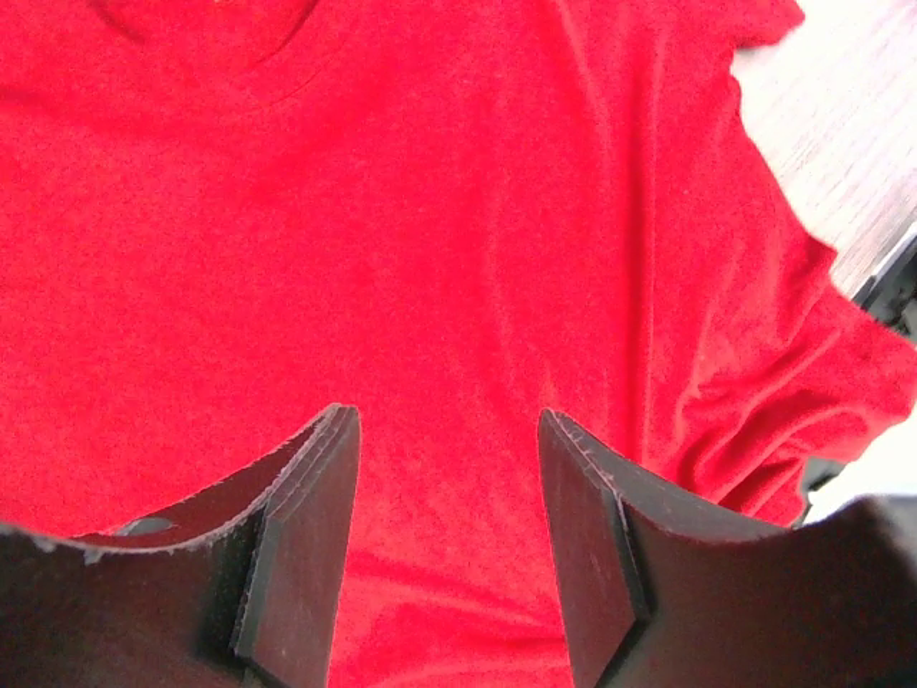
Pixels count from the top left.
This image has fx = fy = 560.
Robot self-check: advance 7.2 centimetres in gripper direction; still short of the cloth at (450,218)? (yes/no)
Yes
